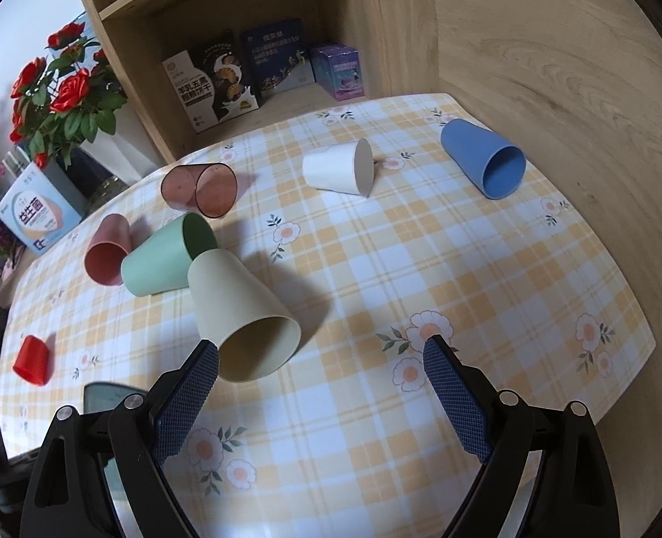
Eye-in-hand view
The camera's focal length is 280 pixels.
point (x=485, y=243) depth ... 25 centimeters
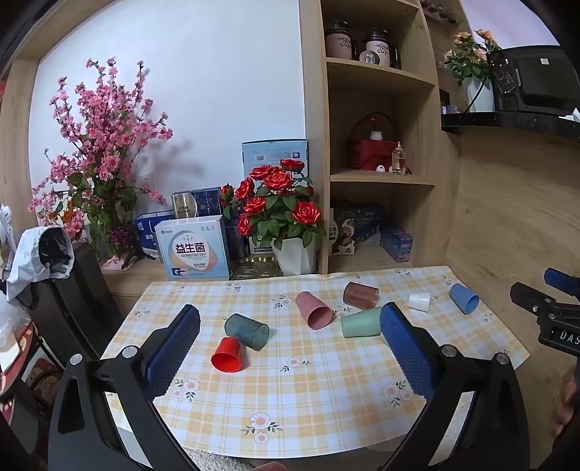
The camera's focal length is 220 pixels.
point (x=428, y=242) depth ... 77 centimeters
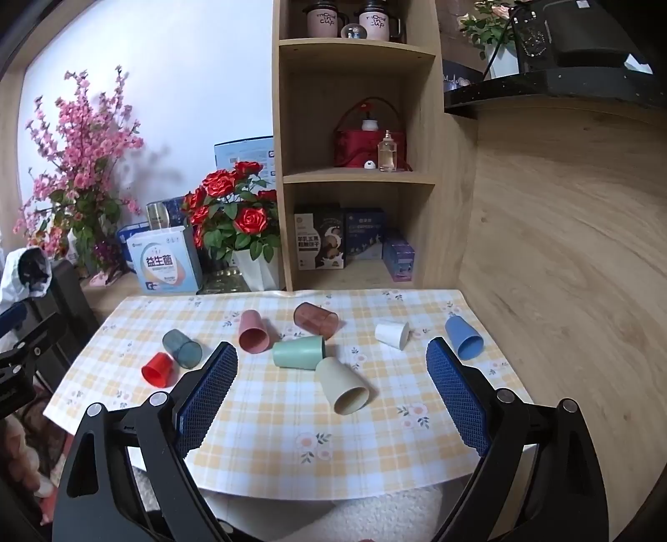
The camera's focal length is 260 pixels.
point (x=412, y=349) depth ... 58 centimeters
